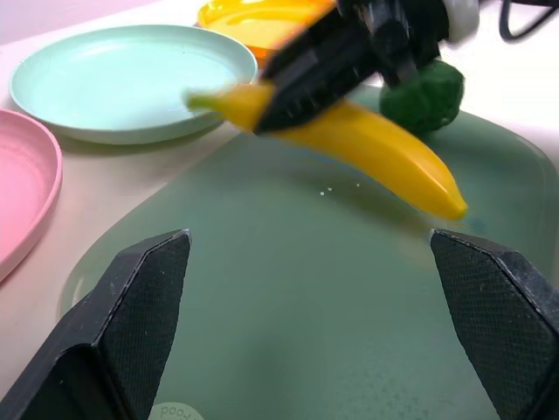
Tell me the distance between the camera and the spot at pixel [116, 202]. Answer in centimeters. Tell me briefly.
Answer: Its depth is about 21 cm.
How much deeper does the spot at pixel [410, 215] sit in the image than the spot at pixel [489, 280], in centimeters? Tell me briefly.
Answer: 13 cm, approximately.
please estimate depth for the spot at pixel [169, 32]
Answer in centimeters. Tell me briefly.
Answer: About 35 cm from the camera.
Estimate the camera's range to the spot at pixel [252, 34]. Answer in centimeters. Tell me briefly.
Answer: Close to 40 cm.
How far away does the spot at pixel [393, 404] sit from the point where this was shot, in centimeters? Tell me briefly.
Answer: It's roughly 14 cm from the lens.
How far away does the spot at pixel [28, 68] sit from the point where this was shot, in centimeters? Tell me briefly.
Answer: I'd say 28 cm.
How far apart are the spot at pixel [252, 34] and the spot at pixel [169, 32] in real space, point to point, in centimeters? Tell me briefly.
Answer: Around 10 cm.
